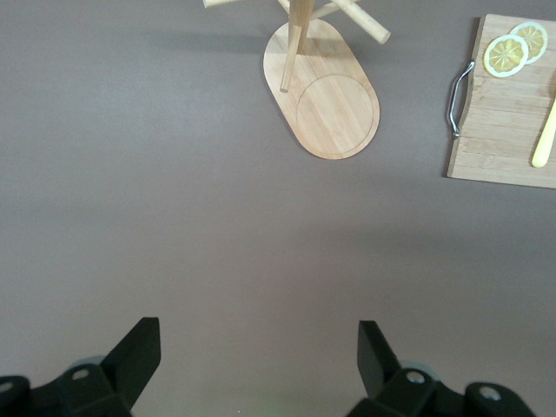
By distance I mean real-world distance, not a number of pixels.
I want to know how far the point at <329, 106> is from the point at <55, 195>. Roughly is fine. The distance is about 47 centimeters.
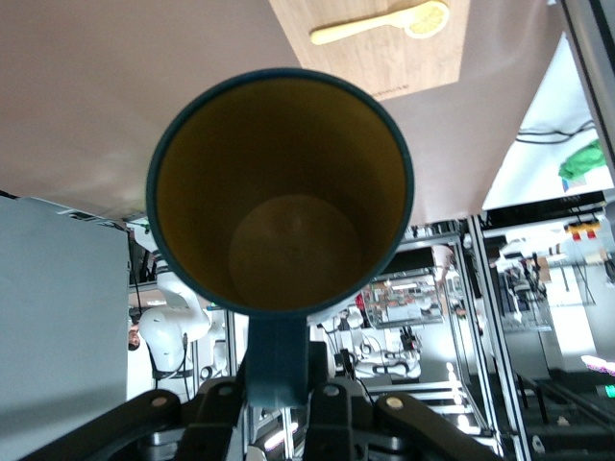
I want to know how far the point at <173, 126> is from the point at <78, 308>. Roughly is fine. The distance is about 188 centimeters.
